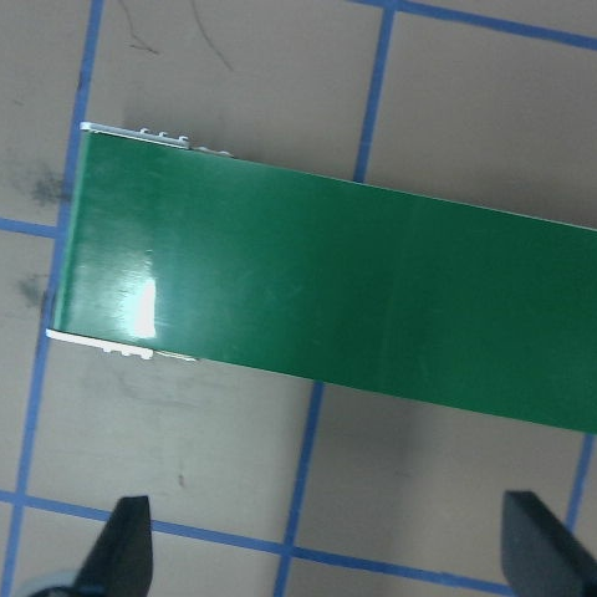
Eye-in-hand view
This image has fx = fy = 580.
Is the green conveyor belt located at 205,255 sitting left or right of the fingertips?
Left, judging by the image.
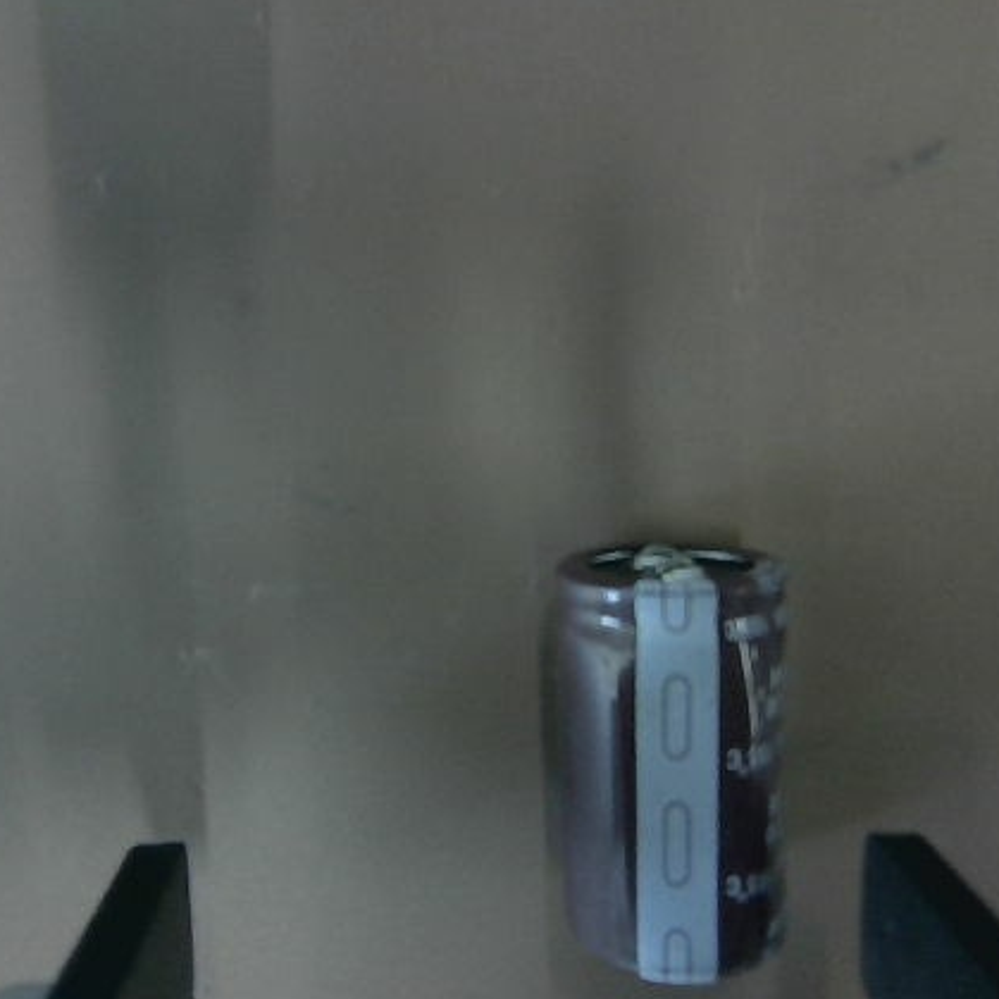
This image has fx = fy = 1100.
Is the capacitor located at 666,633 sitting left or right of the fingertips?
Right, judging by the image.
